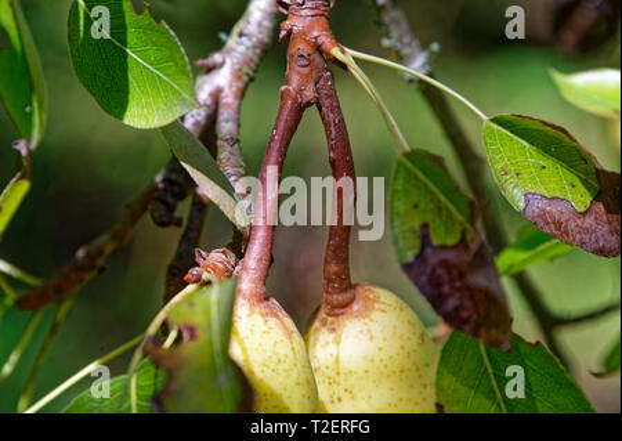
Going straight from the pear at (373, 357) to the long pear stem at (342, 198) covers 4.4 centimetres.
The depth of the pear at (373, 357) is 28.6 centimetres.
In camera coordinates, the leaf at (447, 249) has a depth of 27.1 centimetres.
